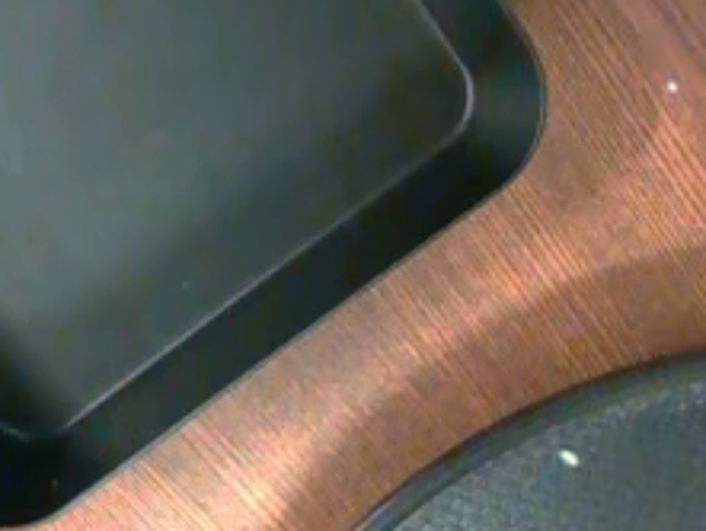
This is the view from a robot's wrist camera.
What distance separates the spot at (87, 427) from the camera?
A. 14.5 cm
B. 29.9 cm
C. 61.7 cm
B.
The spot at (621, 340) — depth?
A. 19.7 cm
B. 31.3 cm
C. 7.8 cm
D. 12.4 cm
B.
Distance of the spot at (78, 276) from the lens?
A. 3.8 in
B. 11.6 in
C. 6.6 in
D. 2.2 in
B.
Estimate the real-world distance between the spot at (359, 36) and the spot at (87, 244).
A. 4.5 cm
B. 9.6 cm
B.
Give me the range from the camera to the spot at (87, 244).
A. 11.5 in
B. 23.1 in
A.
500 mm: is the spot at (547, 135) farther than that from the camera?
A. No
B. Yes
A.
